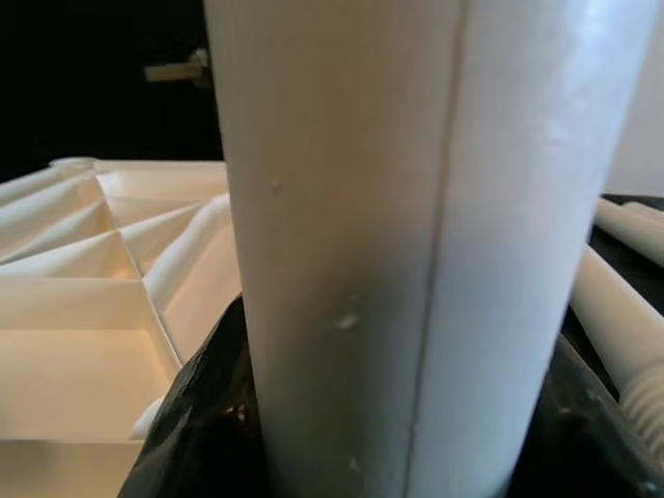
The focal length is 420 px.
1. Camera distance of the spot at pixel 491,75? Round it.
4 centimeters.
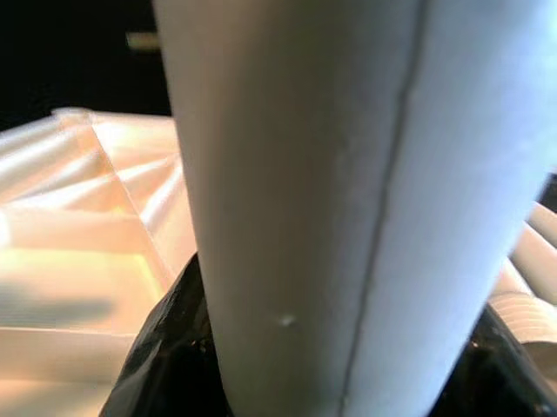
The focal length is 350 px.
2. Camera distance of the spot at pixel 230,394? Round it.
6 centimeters.
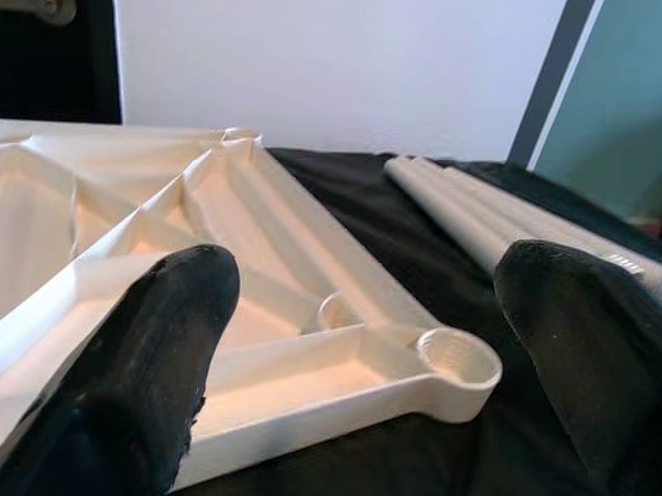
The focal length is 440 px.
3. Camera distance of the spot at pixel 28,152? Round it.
43 centimeters.
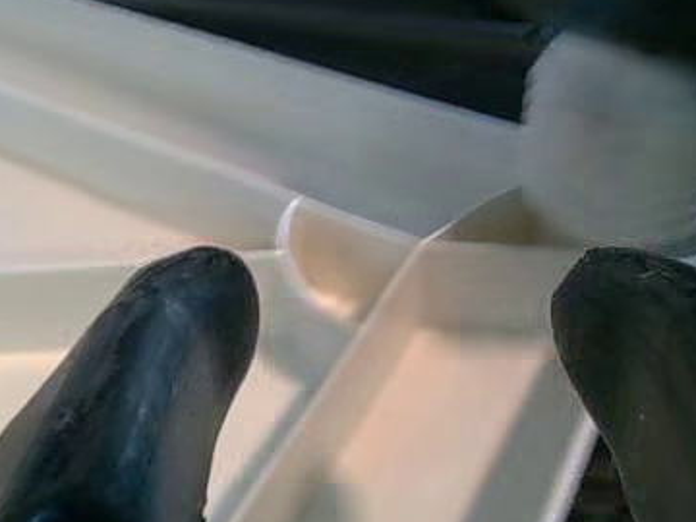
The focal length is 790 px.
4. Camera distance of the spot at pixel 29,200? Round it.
22 centimeters.
